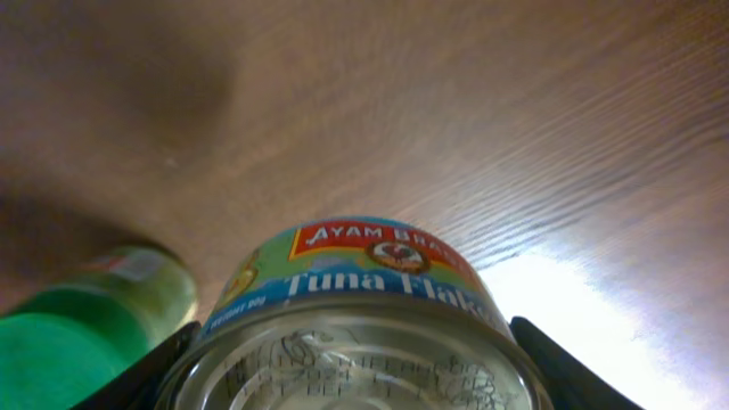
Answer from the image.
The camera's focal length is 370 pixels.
<question>If I'm looking through this camera, how far away is the spot at pixel (681,54) in cm?</question>
<answer>Approximately 21.9cm.</answer>
<question>What's the range from the camera to the spot at pixel (452,100) in cm?</question>
<answer>Approximately 21.7cm.</answer>
<question>Which object lies further away from the lens, the spot at pixel (196,78) or the spot at pixel (333,360)?</question>
<answer>The spot at pixel (196,78).</answer>
<question>Where along the depth axis is the spot at pixel (604,321), counting from the camera in cm?</question>
<answer>Approximately 26.1cm.</answer>
<question>The spot at pixel (452,100) is how far from the spot at pixel (436,390) in cm?</question>
<answer>Approximately 18.2cm.</answer>
<question>Guess how far the spot at pixel (436,390) is from the lens. In cm, please.</question>
<answer>Approximately 6.7cm.</answer>
